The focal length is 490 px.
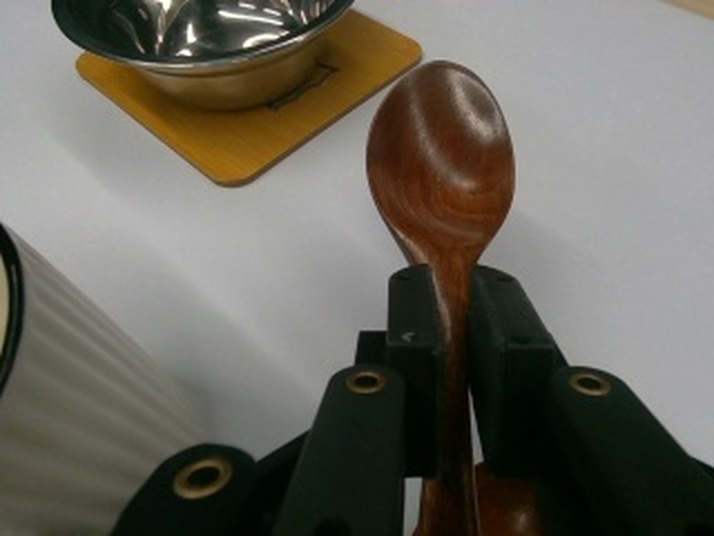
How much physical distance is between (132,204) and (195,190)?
27mm

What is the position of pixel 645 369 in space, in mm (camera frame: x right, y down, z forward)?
(104, 36, 165)

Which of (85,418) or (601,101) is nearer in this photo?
(85,418)

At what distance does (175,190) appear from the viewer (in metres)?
0.226

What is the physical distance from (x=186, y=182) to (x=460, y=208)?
14.9 centimetres

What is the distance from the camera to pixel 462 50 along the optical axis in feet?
0.894

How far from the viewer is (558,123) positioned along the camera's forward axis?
0.236m

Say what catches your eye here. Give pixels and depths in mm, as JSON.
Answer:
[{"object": "steel bowl", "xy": [201, 34], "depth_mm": 270}, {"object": "dark wooden spoon", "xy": [442, 144], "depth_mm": 128}, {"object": "wooden coaster", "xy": [264, 128], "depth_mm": 239}]

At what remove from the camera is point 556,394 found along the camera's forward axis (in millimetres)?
65

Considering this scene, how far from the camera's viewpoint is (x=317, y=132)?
239 millimetres

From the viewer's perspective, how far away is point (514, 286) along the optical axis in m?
0.091

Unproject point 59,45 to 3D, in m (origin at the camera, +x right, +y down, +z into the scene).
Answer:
(-0.169, -0.127, 0.292)

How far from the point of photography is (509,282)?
0.094 m

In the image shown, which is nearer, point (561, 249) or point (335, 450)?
point (335, 450)

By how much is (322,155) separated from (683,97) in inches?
7.65

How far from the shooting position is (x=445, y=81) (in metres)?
0.134

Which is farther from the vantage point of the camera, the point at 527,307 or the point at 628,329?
the point at 628,329

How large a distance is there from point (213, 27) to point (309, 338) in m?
0.192
